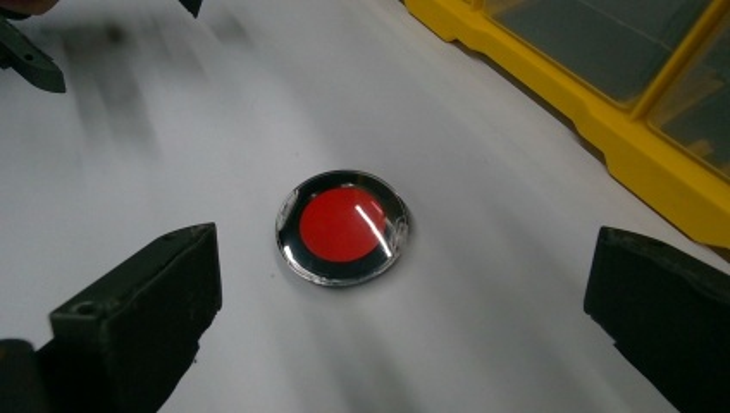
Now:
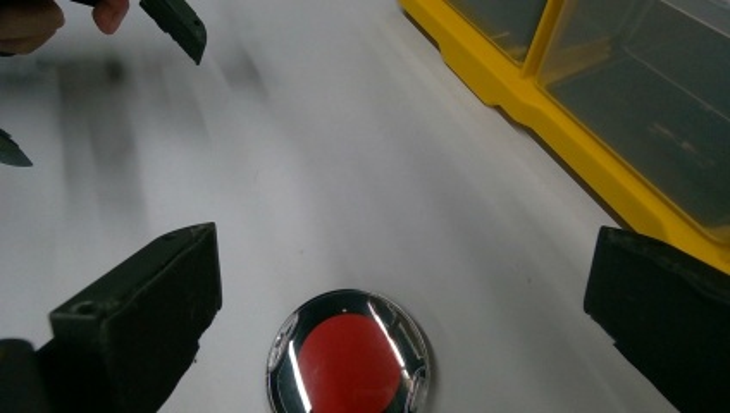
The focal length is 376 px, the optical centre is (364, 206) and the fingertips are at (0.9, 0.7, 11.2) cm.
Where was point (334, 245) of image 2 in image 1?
[326, 146]
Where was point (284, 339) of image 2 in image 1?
[288, 209]
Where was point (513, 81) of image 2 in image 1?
[465, 14]
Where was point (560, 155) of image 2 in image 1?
[508, 70]
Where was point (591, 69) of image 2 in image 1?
[530, 1]
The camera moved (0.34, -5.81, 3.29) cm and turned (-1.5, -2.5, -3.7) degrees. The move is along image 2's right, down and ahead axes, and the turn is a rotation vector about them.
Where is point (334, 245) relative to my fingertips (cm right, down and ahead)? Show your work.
Same point in image 1: (326, 146)
Lens distortion: small
Without the rotation = (326, 146) rotated by (1.5, 2.5, 3.7) degrees = (347, 134)
Parallax in y = 134 - 245 = -111 px
Pixels from centre = 134 - 206 = -72 px
Depth = (focal length * move down - pixels from centre * move ahead) / parallax = (376 * (-5.81) - (-72) * 3.29) / (-111) = (-2184.56 - (-236.88)) / (-111) = -1947.68 / (-111) = 17.5 cm
Right of the camera = (x - centre x) * depth / focal length = (334 - 364) * 17.5 / 376 = -1.4 cm
Down from the camera = (y - centre y) * depth / focal length = (245 - 206) * 17.5 / 376 = 1.8 cm
Offset = (right, down, depth) - fingertips = (-1.4, 1.8, 17.5) - (0.9, 0.7, 11.2) = (-2.3, 1.1, 6.3) cm
Would closing now pinch that exact spot? no
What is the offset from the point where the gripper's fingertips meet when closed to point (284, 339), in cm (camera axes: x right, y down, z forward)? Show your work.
Same point in image 1: (288, 209)
Lens distortion: small
Without the rotation = (288, 209) rotated by (1.5, 2.5, 3.7) degrees = (305, 195)
Parallax in y = 195 - 339 = -144 px
Pixels from centre = 195 - 206 = -11 px
Depth = (focal length * move down - pixels from centre * move ahead) / parallax = (376 * (-5.81) - (-11) * 3.29) / (-144) = (-2184.56 - (-36.19)) / (-144) = -2148.37 / (-144) = 14.9 cm
Right of the camera = (x - centre x) * depth / focal length = (284 - 364) * 14.9 / 376 = -3.2 cm
Down from the camera = (y - centre y) * depth / focal length = (339 - 206) * 14.9 / 376 = 5.3 cm
Offset = (right, down, depth) - fingertips = (-3.2, 5.3, 14.9) - (0.9, 0.7, 11.2) = (-4.1, 4.6, 3.7) cm
Would closing now pinch that exact spot? no
